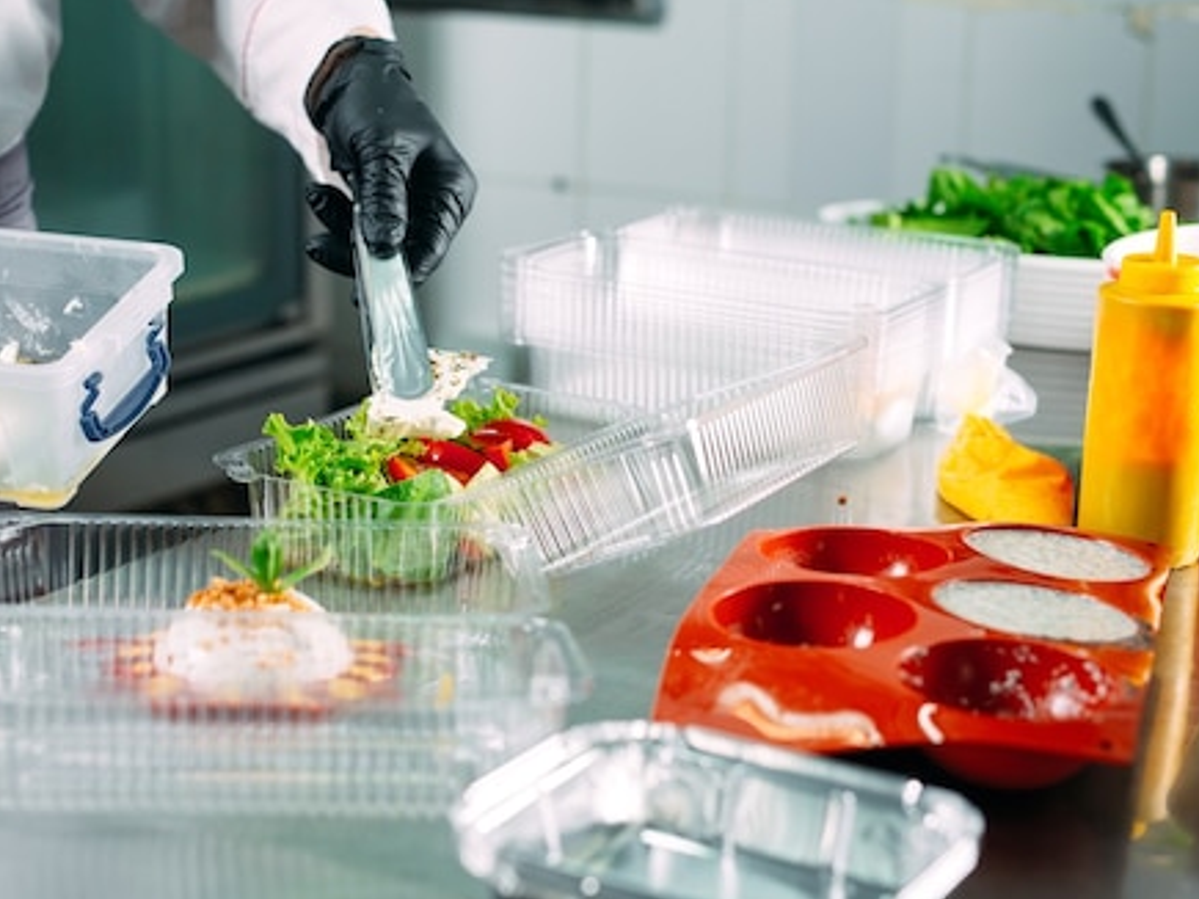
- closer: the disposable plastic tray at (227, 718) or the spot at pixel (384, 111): The disposable plastic tray at (227, 718)
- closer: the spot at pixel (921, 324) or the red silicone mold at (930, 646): The red silicone mold at (930, 646)
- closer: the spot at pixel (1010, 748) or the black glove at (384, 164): The spot at pixel (1010, 748)
